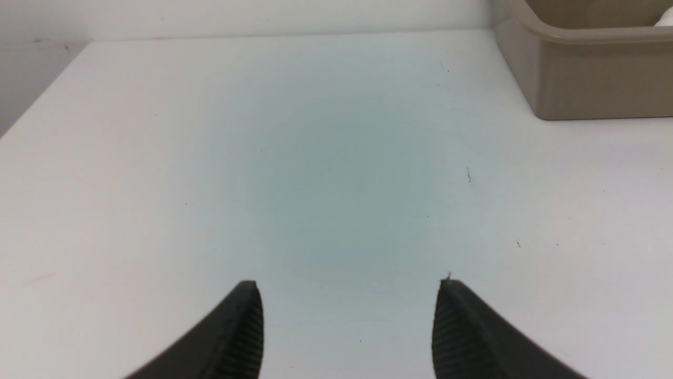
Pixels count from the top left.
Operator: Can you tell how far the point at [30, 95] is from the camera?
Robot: about 626 mm
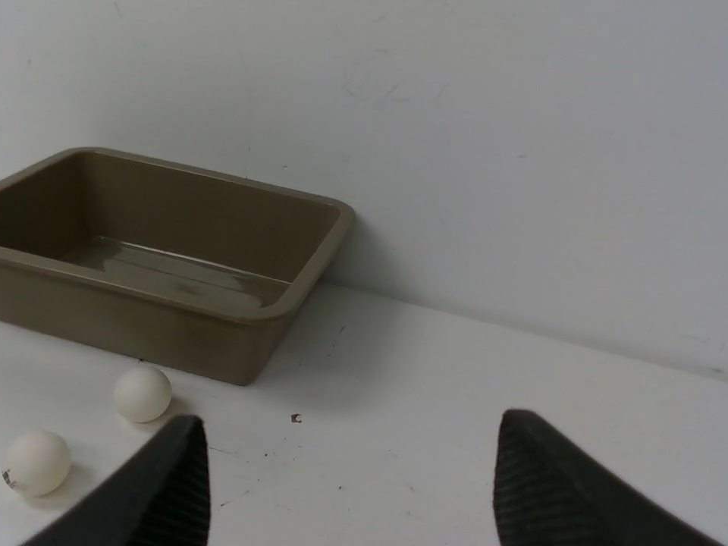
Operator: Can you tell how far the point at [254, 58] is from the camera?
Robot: about 630 mm
